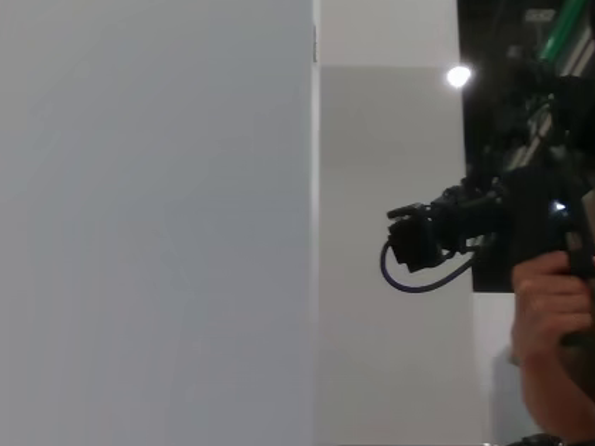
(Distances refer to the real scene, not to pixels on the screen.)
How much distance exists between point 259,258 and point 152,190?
0.128m

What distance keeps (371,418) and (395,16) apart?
1.008 m

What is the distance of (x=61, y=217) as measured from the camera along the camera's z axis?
2.733ft

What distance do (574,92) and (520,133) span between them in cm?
9.6

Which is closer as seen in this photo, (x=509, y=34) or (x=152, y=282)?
(x=152, y=282)

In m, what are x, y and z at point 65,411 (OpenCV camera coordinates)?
(-0.204, 0.167, 0.769)

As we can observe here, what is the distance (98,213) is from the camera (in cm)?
83.3

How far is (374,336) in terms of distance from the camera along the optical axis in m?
1.938

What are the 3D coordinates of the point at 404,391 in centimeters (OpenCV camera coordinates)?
(23.3, 36.8, 189.8)

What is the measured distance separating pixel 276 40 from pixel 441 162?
1.231 metres

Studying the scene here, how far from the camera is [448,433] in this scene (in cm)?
186.6

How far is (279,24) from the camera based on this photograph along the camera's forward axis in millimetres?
903

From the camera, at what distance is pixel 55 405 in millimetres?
771

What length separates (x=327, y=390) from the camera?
1.903 metres

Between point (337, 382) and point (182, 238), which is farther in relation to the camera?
point (337, 382)

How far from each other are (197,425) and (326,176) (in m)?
1.344

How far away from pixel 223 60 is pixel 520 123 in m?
0.590

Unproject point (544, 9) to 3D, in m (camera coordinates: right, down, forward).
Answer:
(1.619, -1.406, 5.676)

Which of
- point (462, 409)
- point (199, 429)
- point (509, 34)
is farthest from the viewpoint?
point (509, 34)

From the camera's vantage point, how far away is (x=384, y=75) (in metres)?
2.148

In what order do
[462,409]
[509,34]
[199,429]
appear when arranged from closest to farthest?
1. [199,429]
2. [462,409]
3. [509,34]

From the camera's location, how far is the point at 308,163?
2.779 ft

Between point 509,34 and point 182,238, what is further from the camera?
point 509,34
